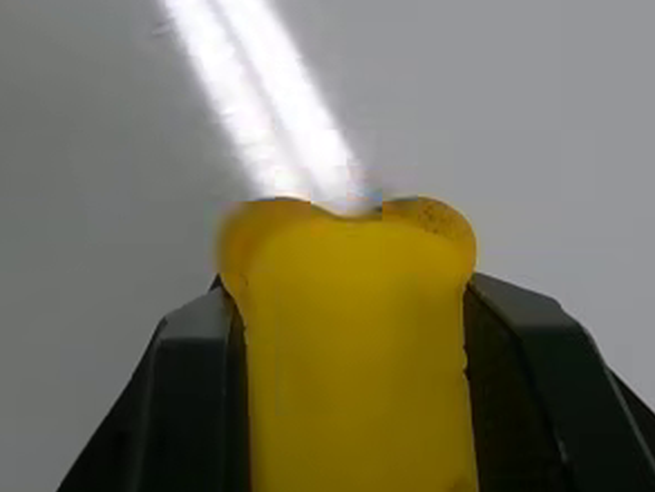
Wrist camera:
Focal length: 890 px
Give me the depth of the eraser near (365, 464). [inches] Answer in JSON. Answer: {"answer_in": 3.3}
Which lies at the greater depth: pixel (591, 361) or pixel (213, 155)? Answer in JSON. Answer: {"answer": "pixel (213, 155)"}
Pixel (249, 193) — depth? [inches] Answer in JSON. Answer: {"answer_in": 4.9}
